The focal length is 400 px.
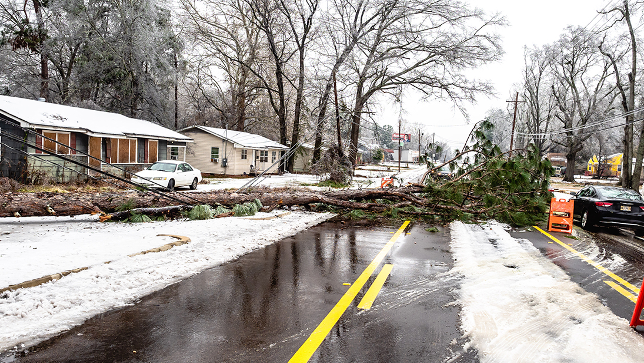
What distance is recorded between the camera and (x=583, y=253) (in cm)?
851

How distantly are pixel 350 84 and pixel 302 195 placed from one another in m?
20.6

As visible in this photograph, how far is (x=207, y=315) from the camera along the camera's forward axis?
4426 mm

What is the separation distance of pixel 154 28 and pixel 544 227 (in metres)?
31.6

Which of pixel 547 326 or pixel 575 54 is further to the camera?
pixel 575 54

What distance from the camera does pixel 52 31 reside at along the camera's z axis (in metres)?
30.4

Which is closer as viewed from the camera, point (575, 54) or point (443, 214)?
point (443, 214)

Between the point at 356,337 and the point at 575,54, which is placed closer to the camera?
the point at 356,337

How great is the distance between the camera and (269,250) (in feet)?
25.5

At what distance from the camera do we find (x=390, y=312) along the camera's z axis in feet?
15.3

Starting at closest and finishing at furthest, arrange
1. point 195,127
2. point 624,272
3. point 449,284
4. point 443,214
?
point 449,284
point 624,272
point 443,214
point 195,127

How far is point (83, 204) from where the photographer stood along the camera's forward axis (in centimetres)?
1018

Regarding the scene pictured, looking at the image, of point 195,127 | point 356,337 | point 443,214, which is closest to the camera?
point 356,337

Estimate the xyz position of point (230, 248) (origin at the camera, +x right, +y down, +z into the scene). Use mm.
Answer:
(-1734, 1268, 7557)

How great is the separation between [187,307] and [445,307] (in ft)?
10.1

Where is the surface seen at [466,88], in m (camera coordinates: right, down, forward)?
(10.92, -7.00, 29.95)

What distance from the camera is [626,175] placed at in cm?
2708

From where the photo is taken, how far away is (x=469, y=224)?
12041 mm

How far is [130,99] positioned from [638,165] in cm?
3790

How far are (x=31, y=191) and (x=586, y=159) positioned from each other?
266 ft

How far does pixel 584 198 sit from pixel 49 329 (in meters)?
14.3

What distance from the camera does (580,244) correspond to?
31.3 ft

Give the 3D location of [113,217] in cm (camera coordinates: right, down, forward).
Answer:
(-527, 91, 999)
